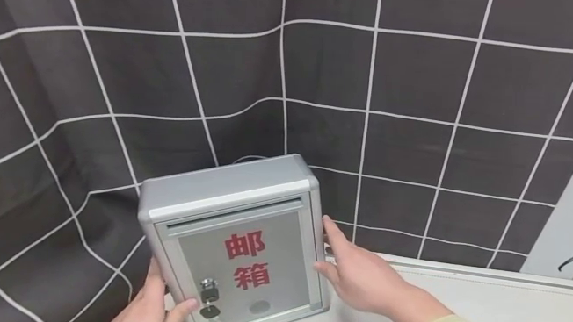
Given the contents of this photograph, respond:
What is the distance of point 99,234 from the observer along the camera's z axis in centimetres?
65.2

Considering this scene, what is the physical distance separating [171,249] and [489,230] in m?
0.49

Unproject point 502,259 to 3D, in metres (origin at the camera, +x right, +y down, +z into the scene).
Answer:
(0.378, 0.192, 0.668)

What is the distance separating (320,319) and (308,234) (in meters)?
0.19

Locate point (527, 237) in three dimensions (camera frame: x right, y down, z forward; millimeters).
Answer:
(394, 139, 620)

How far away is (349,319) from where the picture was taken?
63.5 cm

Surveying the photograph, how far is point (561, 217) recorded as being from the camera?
1.899 feet

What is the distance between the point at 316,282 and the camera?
615 mm

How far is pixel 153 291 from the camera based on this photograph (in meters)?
0.53

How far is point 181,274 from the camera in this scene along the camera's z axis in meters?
0.54

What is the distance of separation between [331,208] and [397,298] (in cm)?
28.2

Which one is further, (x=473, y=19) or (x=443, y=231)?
(x=443, y=231)

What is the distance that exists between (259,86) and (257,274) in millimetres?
292

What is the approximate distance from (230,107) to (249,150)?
0.09 m

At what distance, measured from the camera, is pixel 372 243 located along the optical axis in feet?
2.43

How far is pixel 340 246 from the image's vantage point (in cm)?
53.0

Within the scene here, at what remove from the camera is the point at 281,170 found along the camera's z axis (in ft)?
1.78

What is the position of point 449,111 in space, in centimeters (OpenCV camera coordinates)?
(22.3, -7.5, 54.3)

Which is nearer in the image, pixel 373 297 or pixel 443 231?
pixel 373 297

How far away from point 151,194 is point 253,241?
5.45 inches
